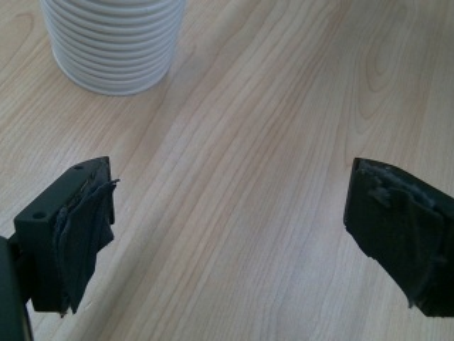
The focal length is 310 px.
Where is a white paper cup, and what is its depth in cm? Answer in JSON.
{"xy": [114, 37], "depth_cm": 14.3}
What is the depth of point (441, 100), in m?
0.25
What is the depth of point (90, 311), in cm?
13.8
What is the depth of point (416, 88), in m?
0.25
